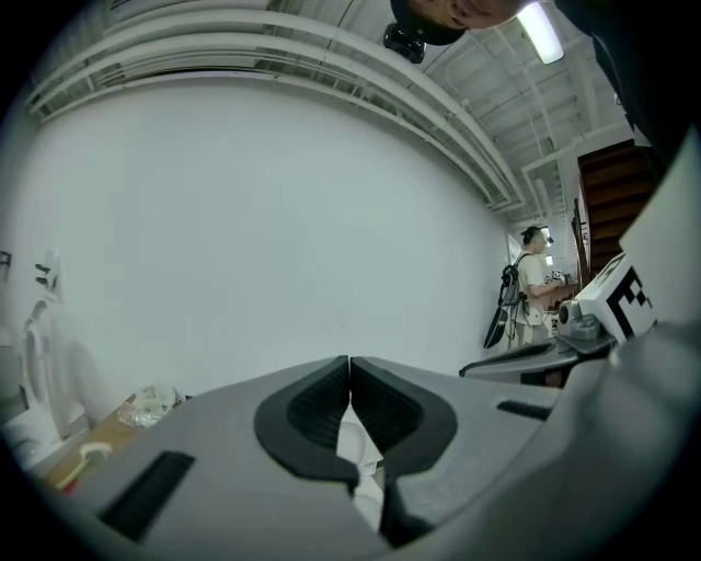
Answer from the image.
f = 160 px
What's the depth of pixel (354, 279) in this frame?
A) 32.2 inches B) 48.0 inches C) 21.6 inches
A

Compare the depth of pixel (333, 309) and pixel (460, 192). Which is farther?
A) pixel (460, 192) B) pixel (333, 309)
A

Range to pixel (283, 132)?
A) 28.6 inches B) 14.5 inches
A

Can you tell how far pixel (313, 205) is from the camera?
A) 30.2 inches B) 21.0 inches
A

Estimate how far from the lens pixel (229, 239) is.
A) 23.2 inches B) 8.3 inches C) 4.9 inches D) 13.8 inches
A

